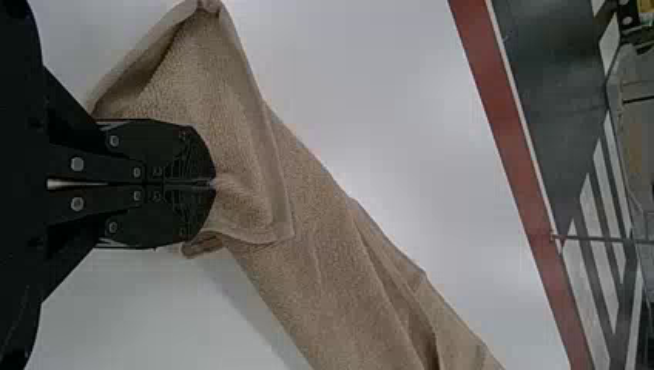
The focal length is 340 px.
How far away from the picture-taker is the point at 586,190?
158.95 inches

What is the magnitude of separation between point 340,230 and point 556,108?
403.2 cm

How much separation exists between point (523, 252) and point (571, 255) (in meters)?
3.681

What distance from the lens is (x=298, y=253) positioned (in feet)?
0.841

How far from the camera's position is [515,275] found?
0.545 m

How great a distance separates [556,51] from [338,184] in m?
4.324

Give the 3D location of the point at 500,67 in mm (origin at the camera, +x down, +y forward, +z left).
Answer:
(-905, 2568, -1341)

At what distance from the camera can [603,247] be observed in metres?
4.366

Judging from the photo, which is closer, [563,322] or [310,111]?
[310,111]

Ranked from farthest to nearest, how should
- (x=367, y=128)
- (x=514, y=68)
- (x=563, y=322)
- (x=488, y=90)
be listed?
1. (x=563, y=322)
2. (x=514, y=68)
3. (x=488, y=90)
4. (x=367, y=128)

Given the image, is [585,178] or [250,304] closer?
[250,304]

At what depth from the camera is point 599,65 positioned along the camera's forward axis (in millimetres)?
4923

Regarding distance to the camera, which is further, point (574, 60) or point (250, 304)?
point (574, 60)

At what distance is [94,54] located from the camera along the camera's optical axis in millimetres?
189

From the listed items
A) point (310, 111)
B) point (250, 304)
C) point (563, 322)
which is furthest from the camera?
point (563, 322)

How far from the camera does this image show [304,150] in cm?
26.7

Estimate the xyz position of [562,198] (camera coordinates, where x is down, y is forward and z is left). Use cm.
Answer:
(14.7, 337.2, -239.2)

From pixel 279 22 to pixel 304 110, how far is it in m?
0.074

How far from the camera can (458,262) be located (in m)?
0.433

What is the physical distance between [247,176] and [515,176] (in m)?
2.856

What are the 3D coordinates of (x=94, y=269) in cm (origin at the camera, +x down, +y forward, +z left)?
(4.7, 18.3, 12.9)

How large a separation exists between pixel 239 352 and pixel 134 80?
192 millimetres

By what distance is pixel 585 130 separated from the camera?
163.44 inches
